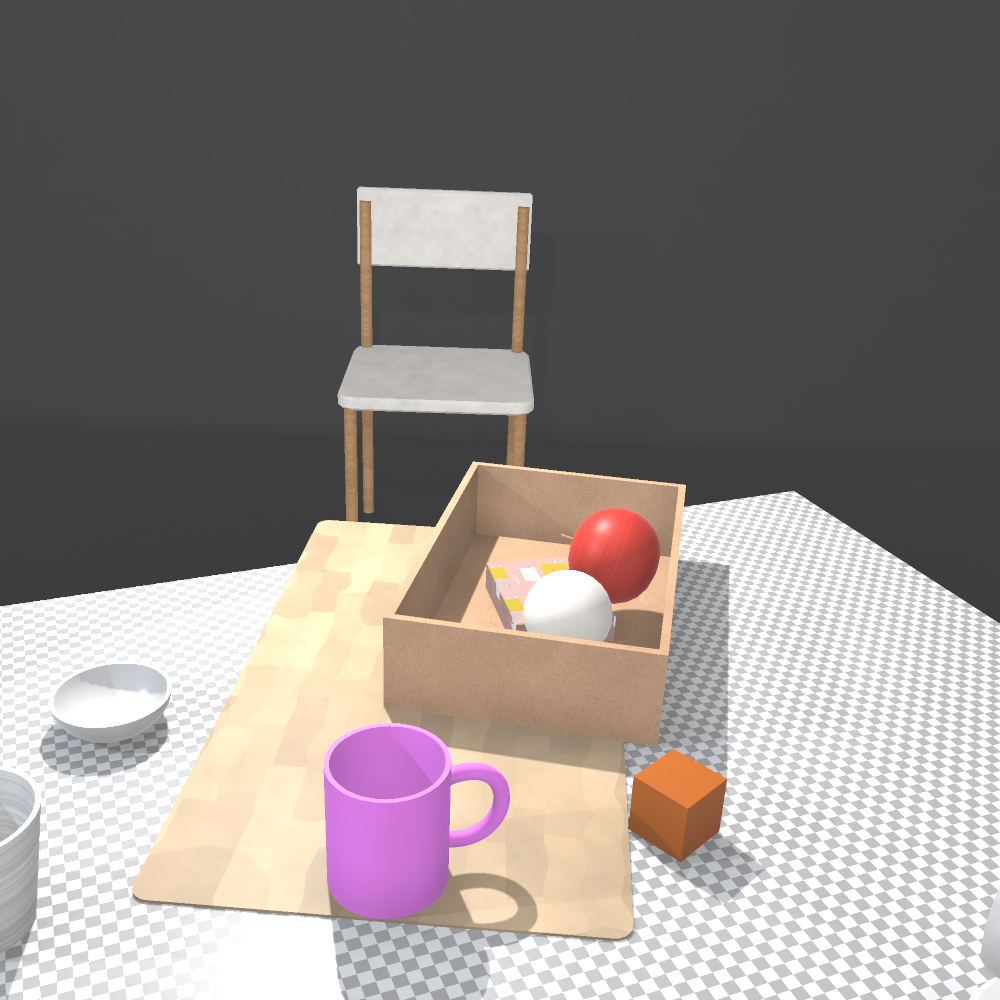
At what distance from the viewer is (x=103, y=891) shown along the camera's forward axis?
25.26 inches

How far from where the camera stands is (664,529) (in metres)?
1.038

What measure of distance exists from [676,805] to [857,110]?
2899mm

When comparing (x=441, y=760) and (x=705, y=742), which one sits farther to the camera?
(x=705, y=742)

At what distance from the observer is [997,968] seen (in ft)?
1.611

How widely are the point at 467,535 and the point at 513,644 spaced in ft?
0.893

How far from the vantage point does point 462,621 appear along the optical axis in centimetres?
92.5

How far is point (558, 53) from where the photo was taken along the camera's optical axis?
3046 millimetres

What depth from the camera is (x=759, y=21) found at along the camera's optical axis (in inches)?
118.81

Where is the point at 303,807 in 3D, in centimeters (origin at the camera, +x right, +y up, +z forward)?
(-12.5, -19.6, 71.1)

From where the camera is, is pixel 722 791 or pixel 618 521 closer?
pixel 722 791

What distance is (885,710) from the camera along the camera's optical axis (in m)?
0.839

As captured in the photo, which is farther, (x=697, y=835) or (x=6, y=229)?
(x=6, y=229)

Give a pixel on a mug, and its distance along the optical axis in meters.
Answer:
[398,835], 0.605 meters

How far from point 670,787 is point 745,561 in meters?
0.415

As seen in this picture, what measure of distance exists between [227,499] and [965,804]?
253.4cm

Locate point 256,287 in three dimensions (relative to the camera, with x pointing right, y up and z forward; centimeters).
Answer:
(-72.2, 63.0, 330.2)

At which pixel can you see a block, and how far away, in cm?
(677, 804), 66.7 cm

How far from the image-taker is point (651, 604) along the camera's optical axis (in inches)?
37.92
